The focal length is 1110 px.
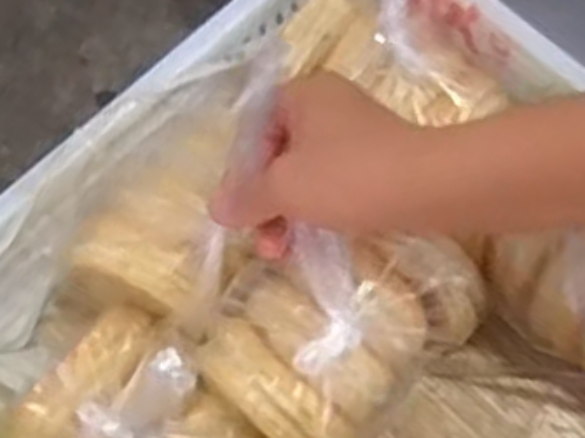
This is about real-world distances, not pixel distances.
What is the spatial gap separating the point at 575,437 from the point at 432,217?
9.86 inches

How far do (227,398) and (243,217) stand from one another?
114mm

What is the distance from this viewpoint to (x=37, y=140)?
172.5 centimetres

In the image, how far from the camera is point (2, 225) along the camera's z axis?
2.191ft

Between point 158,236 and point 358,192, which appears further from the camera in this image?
point 158,236

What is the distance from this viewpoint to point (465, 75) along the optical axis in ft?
2.214

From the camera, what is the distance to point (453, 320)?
64.5cm

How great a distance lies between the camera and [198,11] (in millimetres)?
1777

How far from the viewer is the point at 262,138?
591 mm

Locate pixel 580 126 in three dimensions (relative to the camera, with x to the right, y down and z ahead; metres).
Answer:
(0.121, -0.039, 0.456)

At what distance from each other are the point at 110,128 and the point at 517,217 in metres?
0.272

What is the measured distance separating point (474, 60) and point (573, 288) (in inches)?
6.54

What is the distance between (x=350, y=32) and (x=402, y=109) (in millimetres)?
60

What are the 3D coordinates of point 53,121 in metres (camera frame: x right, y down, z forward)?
(-0.351, -0.147, 1.729)

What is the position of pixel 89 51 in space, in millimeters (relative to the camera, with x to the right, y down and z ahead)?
(-307, -259, 1769)

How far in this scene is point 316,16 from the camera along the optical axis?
69.7cm

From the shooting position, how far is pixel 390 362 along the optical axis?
2.061 feet

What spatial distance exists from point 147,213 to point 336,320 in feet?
0.418

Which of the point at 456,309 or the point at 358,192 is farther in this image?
the point at 456,309

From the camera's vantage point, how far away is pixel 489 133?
1.586 feet
